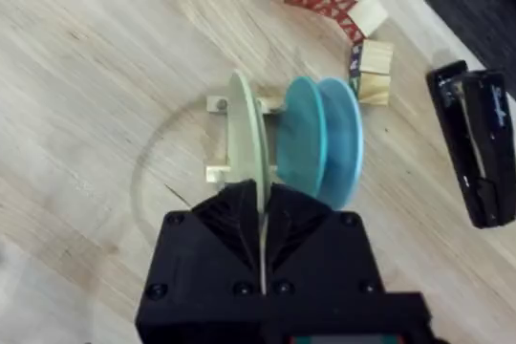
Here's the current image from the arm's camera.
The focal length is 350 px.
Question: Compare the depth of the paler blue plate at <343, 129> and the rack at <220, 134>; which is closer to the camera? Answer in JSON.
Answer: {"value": "paler blue plate"}

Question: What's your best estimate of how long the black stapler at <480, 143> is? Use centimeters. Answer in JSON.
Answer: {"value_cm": 17.5}

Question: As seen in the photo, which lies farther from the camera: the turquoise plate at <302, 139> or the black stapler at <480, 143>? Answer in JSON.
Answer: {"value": "black stapler"}

